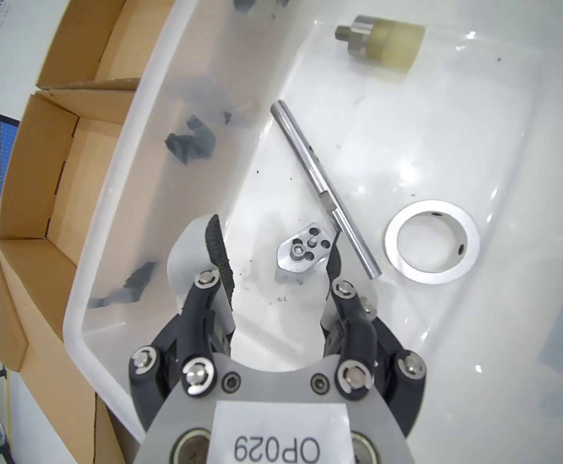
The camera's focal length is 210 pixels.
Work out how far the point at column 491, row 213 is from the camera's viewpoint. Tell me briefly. Around 119mm.
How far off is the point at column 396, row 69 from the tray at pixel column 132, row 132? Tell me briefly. I get 177mm.
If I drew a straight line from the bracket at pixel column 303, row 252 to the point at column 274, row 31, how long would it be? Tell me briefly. Roughly 177mm in a straight line.
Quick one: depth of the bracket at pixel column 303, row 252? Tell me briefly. Maybe 154mm.
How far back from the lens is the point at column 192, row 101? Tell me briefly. Roughly 126mm from the viewpoint.
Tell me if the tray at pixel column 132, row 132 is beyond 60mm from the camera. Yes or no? Yes.
